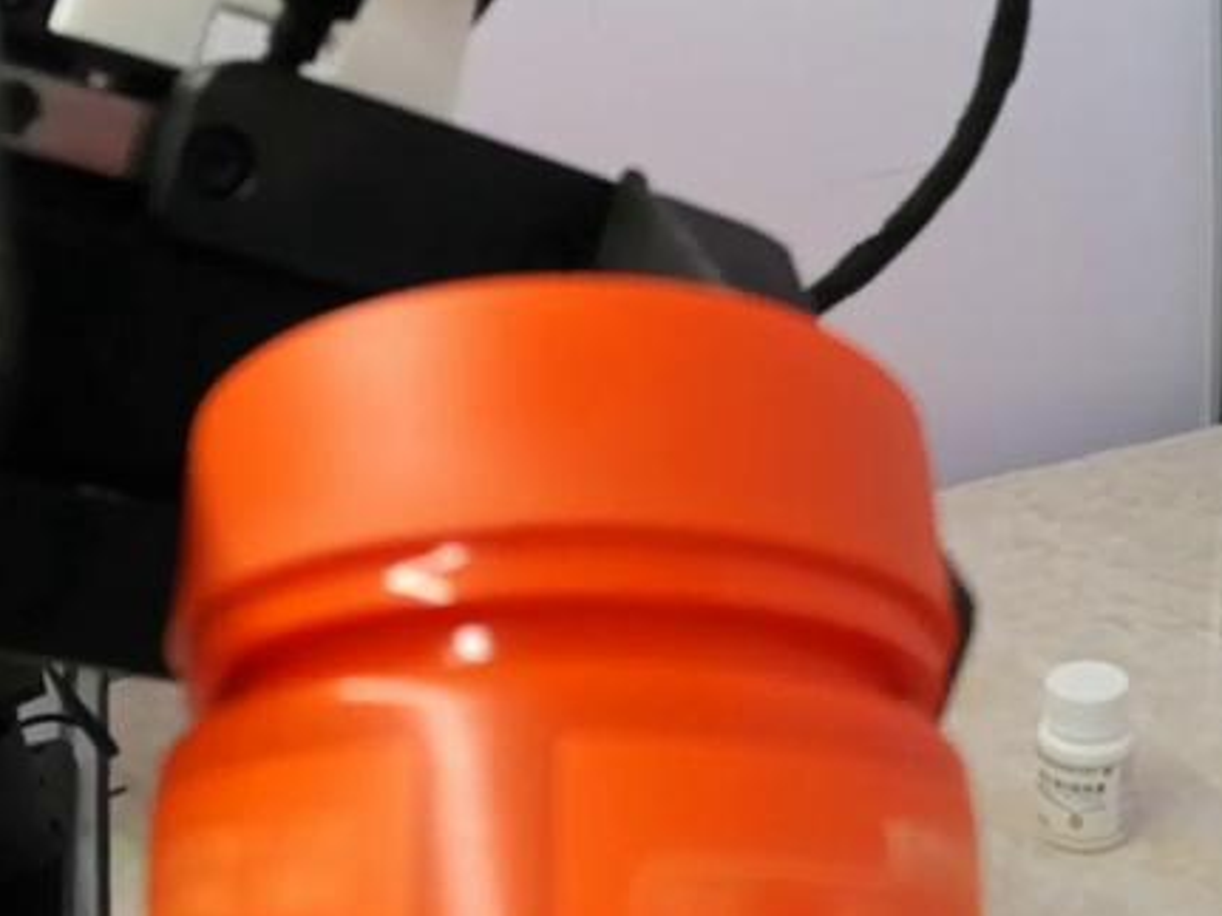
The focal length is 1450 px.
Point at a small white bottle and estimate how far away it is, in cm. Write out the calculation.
Location: (1084, 735)
Edges: (1085, 662), (1085, 852)
Apparent size = 852 - 662 = 190 px
True size ≈ 6.6 cm
Distance from the camera = focal length · true size / apparent size = 1450 · 6.6 / 190 = 50.4 cm
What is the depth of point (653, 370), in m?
0.073
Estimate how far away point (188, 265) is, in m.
0.146
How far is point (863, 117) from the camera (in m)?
0.777
